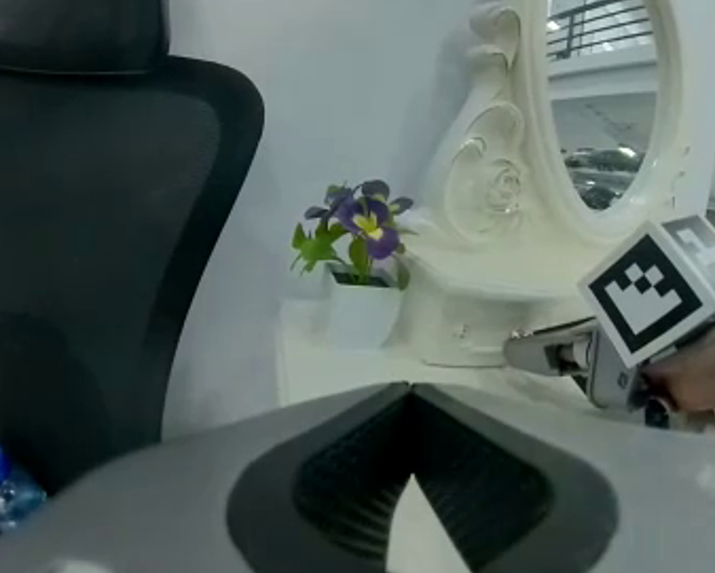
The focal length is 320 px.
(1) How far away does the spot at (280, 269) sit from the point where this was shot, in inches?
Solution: 16.5 inches.
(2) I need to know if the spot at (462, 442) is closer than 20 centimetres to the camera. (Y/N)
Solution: Y.
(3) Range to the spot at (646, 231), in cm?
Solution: 14.1 centimetres.
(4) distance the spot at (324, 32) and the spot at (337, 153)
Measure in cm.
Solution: 16.2 centimetres.
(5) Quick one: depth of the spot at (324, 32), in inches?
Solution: 13.0 inches.
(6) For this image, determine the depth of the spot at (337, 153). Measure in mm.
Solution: 390 millimetres.
